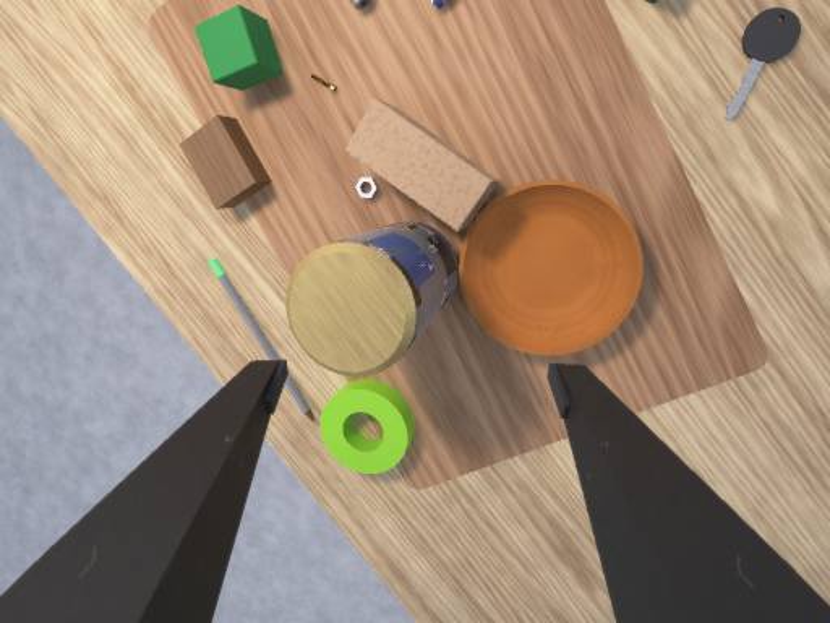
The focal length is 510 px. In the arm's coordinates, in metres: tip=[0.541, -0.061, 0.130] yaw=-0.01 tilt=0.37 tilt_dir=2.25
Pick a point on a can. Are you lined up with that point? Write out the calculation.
Can: pixel (370, 296)
Where the gripper would land: (501, 246)
Error right in the picture: about -0.049 m
Error up in the picture: about -0.009 m
Picture right, in the arm's axes = (cos(yaw), sin(yaw)) = (cos(-0.01), sin(-0.01)) = (1.000, -0.010)
Picture up, in the arm's axes = (-sin(yaw), cos(yaw)) = (0.010, 1.000)
Move = error right * picture right + error up * picture up = -0.049 * (1.000, -0.010) + (-0.009) * (0.010, 1.000) = (-0.049, -0.009) m
Target = tip + move = (0.541, -0.061) + (-0.049, -0.009) = (0.492, -0.070) m
Length of the move = sqrt((-0.049)^2 + (-0.009)^2) = 0.050 m
Lined up (within 0.02 m)? 0.050 >= 0.02, so no
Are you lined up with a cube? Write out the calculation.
Cube: pixel (239, 49)
Where the gripper would land: (501, 246)
Error right in the picture: about -0.162 m
Error up in the picture: about 0.115 m
Picture right, in the arm's axes = (cos(yaw), sin(yaw)) = (cos(-0.01), sin(-0.01)) = (1.000, -0.010)
Picture up, in the arm's axes = (-sin(yaw), cos(yaw)) = (0.010, 1.000)
Move = error right * picture right + error up * picture up = -0.162 * (1.000, -0.010) + 0.115 * (0.010, 1.000) = (-0.161, 0.117) m
Target = tip + move = (0.541, -0.061) + (-0.161, 0.117) = (0.380, 0.056) m
Length of the move = sqrt((-0.161)^2 + 0.117^2) = 0.199 m
Lined up (within 0.02 m)? 0.199 >= 0.02, so no
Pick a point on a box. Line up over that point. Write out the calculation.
Box: pixel (420, 164)
Where the gripper would land: (501, 246)
Error right in the picture: about -0.044 m
Error up in the picture: about 0.050 m
Picture right, in the arm's axes = (cos(yaw), sin(yaw)) = (cos(-0.01), sin(-0.01)) = (1.000, -0.010)
Picture up, in the arm's axes = (-sin(yaw), cos(yaw)) = (0.010, 1.000)
Move = error right * picture right + error up * picture up = -0.044 * (1.000, -0.010) + 0.050 * (0.010, 1.000) = (-0.043, 0.050) m
Target = tip + move = (0.541, -0.061) + (-0.043, 0.050) = (0.498, -0.011) m
Length of the move = sqrt((-0.043)^2 + 0.050^2) = 0.066 m
Lined up before moving (within 0.02 m)? 0.066 >= 0.02, so no
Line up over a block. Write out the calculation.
Block: pixel (224, 163)
Where the gripper would land: (501, 246)
Error right in the picture: about -0.187 m
Error up in the picture: about 0.050 m
Picture right, in the arm's axes = (cos(yaw), sin(yaw)) = (cos(-0.01), sin(-0.01)) = (1.000, -0.010)
Picture up, in the arm's axes = (-sin(yaw), cos(yaw)) = (0.010, 1.000)
Move = error right * picture right + error up * picture up = -0.187 * (1.000, -0.010) + 0.050 * (0.010, 1.000) = (-0.186, 0.052) m
Target = tip + move = (0.541, -0.061) + (-0.186, 0.052) = (0.355, -0.009) m
Length of the move = sqrt((-0.186)^2 + 0.052^2) = 0.193 m
Lined up before moving (within 0.02 m)? 0.193 >= 0.02, so no
